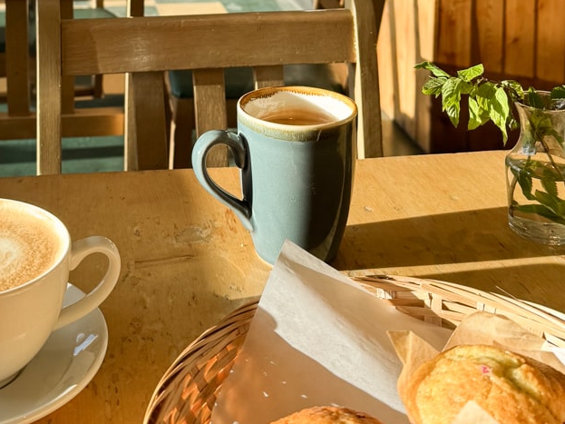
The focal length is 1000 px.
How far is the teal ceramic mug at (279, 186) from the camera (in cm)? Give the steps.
Edges: (272, 87), (272, 265)
Real size ≈ 15.3 cm
Size in pixels = 265 − 87 = 178 px
Distance from the camera = focal length × real size / size in pixels = 1000 × 15.3 / 178 = 86.0 cm
